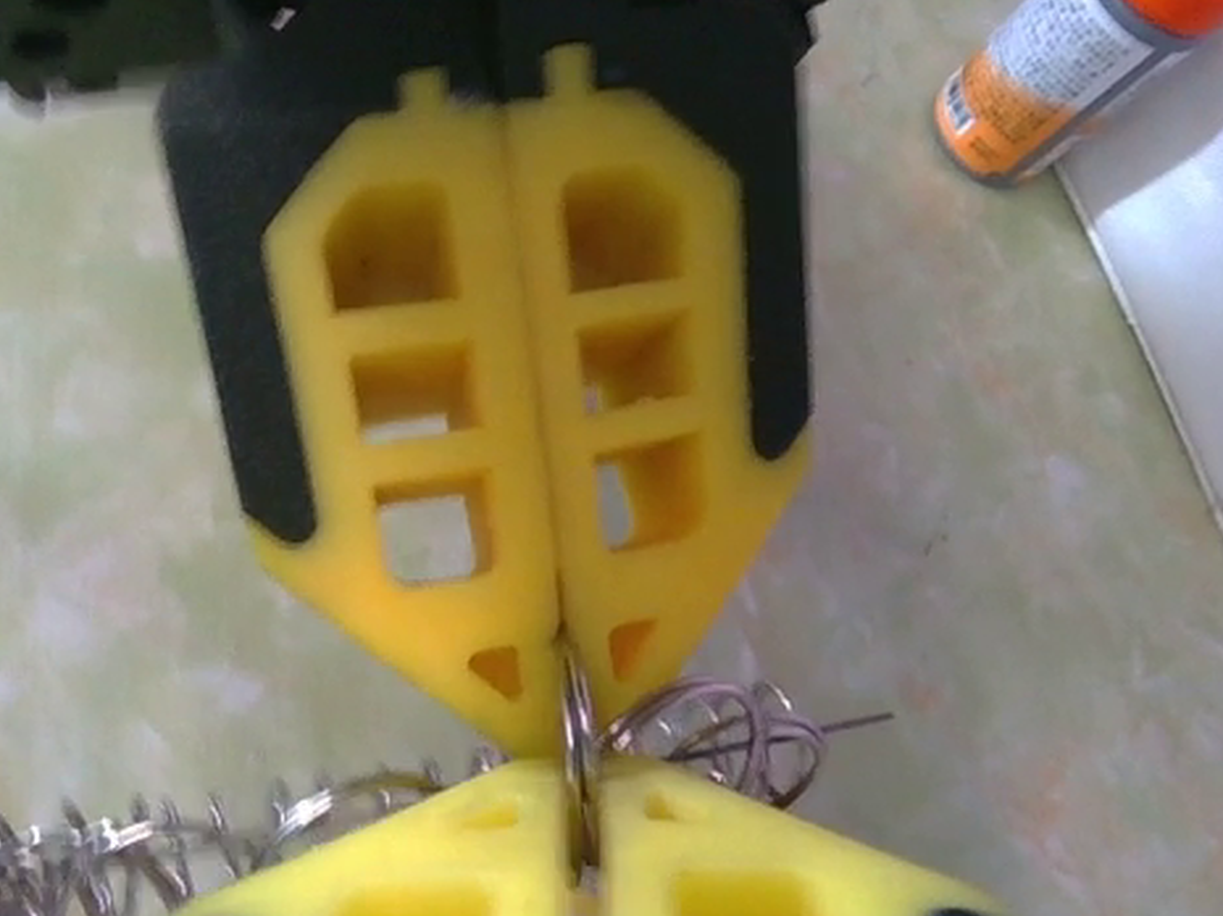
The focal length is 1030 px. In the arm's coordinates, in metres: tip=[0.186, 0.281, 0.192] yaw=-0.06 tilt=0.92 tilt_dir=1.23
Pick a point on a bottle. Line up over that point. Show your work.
Bottle: pixel (1095, 22)
Spot straight below the gripper: (333, 861)
Offset right in the image ≈ 0.219 m
Offset up in the image ≈ 0.250 m
Image right, in the arm's axes = (cos(yaw), sin(yaw)) = (cos(-0.06), sin(-0.06)) = (0.998, -0.060)
Image up, in the arm's axes = (-sin(yaw), cos(yaw)) = (0.060, 0.998)
Move = offset right × image right + offset up × image up = 0.219 × (0.998, -0.060) + 0.250 × (0.060, 0.998) = (0.234, 0.236) m
Goal = tip + move = (0.186, 0.281) + (0.234, 0.236) = (0.420, 0.517) m
Distance to move = √(0.234² + 0.236²) = 0.332 m
Already lined up (within 0.02 m)? 0.332 ≥ 0.02, so no
